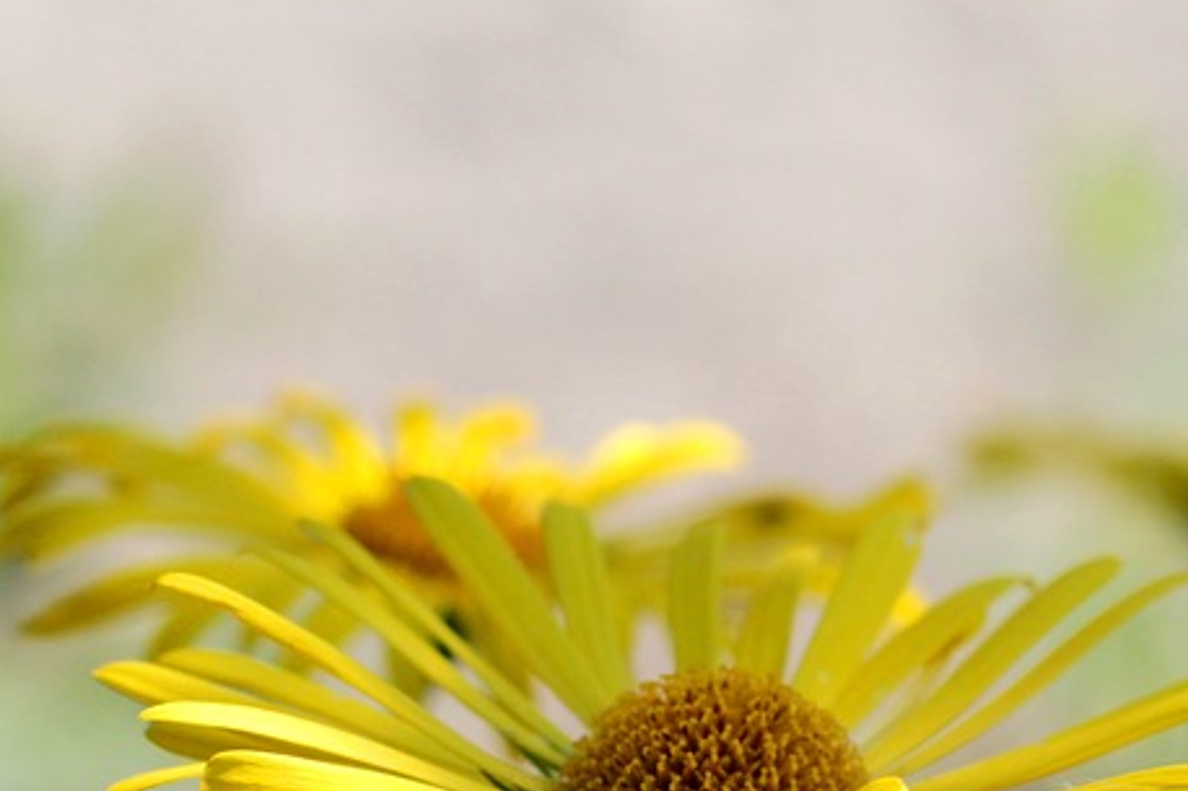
Input: How far into the scene is the yellow daisy with brown center at [699, 722], counting from the camera?
A: 118 millimetres B: 233 millimetres
Output: B
Input: Distance of the flower center disc at [709, 763] from the lens?
A: 110 millimetres B: 25 millimetres C: 53 millimetres D: 231 millimetres
Output: D
